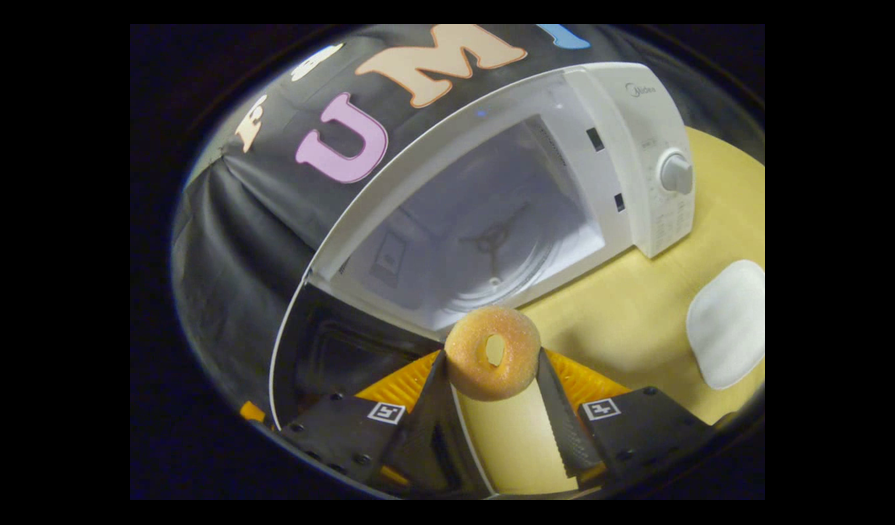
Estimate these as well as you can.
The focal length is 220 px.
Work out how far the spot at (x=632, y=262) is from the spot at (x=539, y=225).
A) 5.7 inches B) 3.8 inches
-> A
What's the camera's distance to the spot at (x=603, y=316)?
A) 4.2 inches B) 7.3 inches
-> B
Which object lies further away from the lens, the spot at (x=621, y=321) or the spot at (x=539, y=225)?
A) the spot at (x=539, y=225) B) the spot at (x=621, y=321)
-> A
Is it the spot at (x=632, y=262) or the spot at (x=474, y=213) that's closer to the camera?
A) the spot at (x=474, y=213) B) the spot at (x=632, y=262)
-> B
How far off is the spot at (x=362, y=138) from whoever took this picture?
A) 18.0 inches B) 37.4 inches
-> A
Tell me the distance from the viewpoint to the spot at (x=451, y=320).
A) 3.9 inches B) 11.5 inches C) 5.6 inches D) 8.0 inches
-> B
